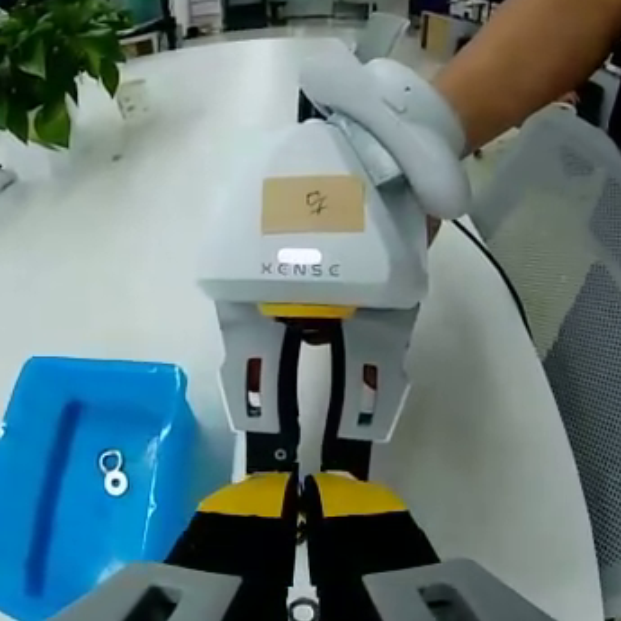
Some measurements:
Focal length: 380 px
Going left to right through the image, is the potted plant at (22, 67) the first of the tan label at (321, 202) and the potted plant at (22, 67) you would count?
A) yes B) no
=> A)
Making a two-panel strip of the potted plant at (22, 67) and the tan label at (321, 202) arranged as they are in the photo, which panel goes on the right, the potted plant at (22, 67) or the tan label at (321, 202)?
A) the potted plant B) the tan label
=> B)
